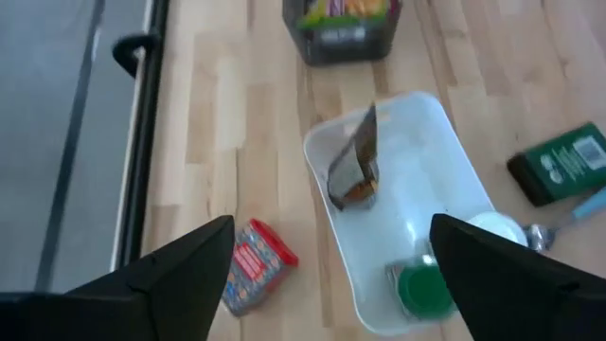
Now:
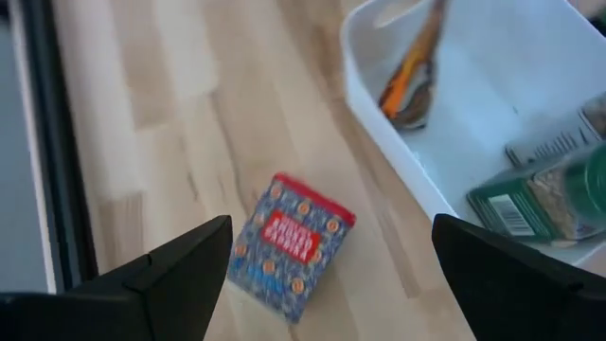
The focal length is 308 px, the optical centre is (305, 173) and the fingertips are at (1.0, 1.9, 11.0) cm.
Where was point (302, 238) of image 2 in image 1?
[254, 264]
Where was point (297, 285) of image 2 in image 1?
[243, 293]
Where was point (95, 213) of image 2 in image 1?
[148, 213]
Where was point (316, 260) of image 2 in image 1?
[258, 280]
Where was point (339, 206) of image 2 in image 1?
[284, 249]
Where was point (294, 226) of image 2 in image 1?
[252, 255]
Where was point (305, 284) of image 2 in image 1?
[247, 293]
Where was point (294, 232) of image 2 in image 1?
[251, 259]
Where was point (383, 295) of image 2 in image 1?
[307, 320]
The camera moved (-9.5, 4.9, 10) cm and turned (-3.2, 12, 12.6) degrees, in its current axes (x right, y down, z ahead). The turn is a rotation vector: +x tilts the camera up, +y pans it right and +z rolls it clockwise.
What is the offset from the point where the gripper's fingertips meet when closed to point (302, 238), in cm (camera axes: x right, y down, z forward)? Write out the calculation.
Match in image 1: (254, 264)
Lens distortion: small
Corrected for the turn = (254, 264) rotated by (3.2, -12, -12.6) degrees = (207, 266)
Disparity in x = 207 - 302 = -95 px
Pixels from centre = 207 - 305 = -98 px
Depth = (focal length * move right - pixels from centre * move ahead) / disparity = (308 * (-9.5) - (-98) * 10) / (-95) = (-2926 - (-980)) / (-95) = -1946 / (-95) = 20.5 cm
Right of the camera = (x - centre x) * depth / focal length = (302 - 305) * 20.5 / 308 = -0.2 cm
Down from the camera = (y - centre y) * depth / focal length = (238 - 173) * 20.5 / 308 = 4.3 cm
From the fingertips = (right, down, depth) - fingertips = (-0.2, 4.3, 20.5) - (1.0, 1.9, 11.0) = (-1.2, 2.4, 9.5) cm
If I closed now, would that point be between the fingertips? no
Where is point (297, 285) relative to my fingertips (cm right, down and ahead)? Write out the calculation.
Match in image 1: (243, 293)
Lens distortion: small
Corrected for the turn = (243, 293) rotated by (3.2, -12, -12.6) degrees = (202, 298)
Disparity in x = 202 - 297 = -95 px
Pixels from centre = 202 - 305 = -103 px
Depth = (focal length * move right - pixels from centre * move ahead) / disparity = (308 * (-9.5) - (-103) * 10) / (-95) = (-2926 - (-1030)) / (-95) = -1896 / (-95) = 20.0 cm
Right of the camera = (x - centre x) * depth / focal length = (297 - 305) * 20.0 / 308 = -0.5 cm
Down from the camera = (y - centre y) * depth / focal length = (285 - 173) * 20.0 / 308 = 7.3 cm
From the fingertips = (right, down, depth) - fingertips = (-0.5, 7.3, 20.0) - (1.0, 1.9, 11.0) = (-1.5, 5.4, 9.0) cm
If I closed now, would that point be between the fingertips? no
